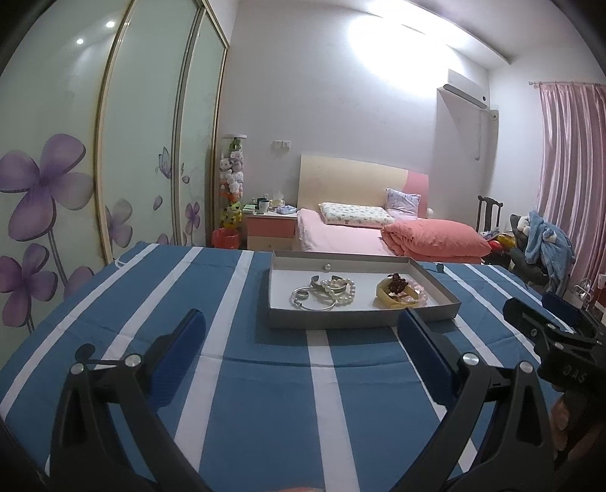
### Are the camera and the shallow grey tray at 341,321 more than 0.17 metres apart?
yes

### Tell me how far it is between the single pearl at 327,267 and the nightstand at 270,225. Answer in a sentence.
Measured in 3D, the distance from the single pearl at 327,267 to the nightstand at 270,225 is 1.62 metres.

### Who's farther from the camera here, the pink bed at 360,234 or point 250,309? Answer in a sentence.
From the camera's viewpoint, the farther of the pink bed at 360,234 and point 250,309 is the pink bed at 360,234.

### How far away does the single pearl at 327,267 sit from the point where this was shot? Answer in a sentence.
Along the camera's viewing axis, the single pearl at 327,267 is 0.48 metres out.

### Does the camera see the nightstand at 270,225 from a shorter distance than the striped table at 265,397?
no

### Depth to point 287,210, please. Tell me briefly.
Point 287,210 is at a depth of 2.12 metres.

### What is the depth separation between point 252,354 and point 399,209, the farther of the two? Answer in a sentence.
Point 399,209 sits deeper in the scene than point 252,354, by 1.97 metres.

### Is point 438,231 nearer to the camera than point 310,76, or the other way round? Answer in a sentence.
Of point 438,231 and point 310,76, the one nearer the lens is point 438,231.

